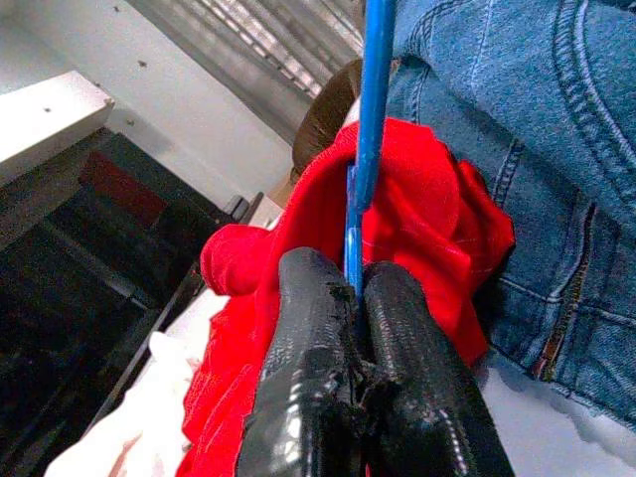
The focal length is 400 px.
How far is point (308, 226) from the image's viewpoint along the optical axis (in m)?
0.13

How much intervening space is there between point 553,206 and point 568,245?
0.02m

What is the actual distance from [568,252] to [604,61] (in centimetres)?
7.3

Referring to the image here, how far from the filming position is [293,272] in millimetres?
85

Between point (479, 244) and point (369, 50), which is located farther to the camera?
point (479, 244)

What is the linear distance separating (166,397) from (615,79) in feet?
1.66

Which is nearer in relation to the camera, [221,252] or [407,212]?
[407,212]

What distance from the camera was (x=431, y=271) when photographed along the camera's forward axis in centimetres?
15.2

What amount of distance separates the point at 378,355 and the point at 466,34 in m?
0.17

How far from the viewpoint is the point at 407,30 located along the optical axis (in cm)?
23.6

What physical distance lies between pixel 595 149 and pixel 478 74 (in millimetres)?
56

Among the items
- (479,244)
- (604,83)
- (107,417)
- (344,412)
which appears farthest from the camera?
(107,417)

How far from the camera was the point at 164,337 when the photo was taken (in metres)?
0.54

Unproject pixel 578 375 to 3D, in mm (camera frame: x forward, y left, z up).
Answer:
(146, -96, -51)

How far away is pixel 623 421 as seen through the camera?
0.13 meters

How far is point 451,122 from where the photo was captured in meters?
0.23

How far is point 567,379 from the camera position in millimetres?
150

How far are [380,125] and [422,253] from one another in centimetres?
8.3

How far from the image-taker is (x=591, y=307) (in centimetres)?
14.7

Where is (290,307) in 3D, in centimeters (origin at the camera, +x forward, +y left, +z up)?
(7.2, 0.5, -1.3)

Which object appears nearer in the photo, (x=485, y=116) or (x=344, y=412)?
(x=344, y=412)

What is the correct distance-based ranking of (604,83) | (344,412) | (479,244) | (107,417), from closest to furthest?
(344,412) < (604,83) < (479,244) < (107,417)

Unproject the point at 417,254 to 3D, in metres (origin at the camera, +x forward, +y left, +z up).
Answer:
(0.150, -0.038, -0.007)
